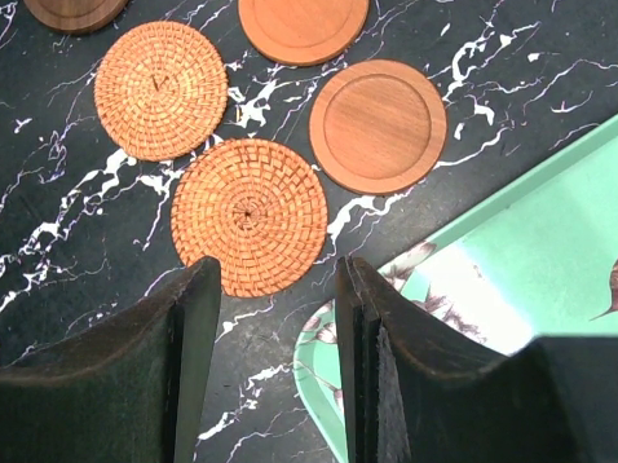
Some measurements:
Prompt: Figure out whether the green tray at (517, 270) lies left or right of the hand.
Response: Pretty sure it's right.

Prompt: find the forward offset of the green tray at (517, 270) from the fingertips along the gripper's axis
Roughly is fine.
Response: I'd say 9 centimetres.

